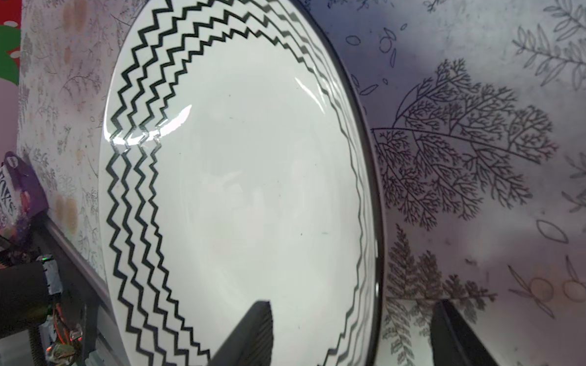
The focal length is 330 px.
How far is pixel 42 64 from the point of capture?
468 mm

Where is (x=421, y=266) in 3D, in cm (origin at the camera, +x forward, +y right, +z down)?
(12.6, 5.0, 3.0)

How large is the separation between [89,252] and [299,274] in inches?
11.94

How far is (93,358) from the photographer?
38.1cm

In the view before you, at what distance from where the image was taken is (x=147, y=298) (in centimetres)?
23.6

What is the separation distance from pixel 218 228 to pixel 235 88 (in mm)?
79

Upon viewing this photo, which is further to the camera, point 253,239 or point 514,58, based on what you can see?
point 253,239

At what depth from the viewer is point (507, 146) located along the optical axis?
0.098 m

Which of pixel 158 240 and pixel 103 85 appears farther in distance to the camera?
pixel 103 85

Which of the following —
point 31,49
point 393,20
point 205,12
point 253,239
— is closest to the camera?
point 393,20

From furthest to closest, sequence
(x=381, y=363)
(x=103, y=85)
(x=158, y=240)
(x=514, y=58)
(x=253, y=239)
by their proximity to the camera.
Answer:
(x=103, y=85), (x=158, y=240), (x=253, y=239), (x=381, y=363), (x=514, y=58)

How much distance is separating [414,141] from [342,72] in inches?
1.80

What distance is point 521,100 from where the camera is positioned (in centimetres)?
9.3

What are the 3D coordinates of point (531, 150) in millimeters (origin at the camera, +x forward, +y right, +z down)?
(93, 75, -9)

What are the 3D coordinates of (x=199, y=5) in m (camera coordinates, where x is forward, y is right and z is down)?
(0.164, -0.045, -0.083)

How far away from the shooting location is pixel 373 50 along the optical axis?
129 mm

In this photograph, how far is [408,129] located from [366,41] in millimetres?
41

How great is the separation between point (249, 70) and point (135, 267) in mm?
146

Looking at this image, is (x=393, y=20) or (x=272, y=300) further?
(x=272, y=300)

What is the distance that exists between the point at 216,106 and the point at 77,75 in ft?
0.874

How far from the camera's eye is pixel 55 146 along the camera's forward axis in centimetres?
44.8

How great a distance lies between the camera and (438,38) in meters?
0.109

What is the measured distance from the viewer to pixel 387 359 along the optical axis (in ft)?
0.471
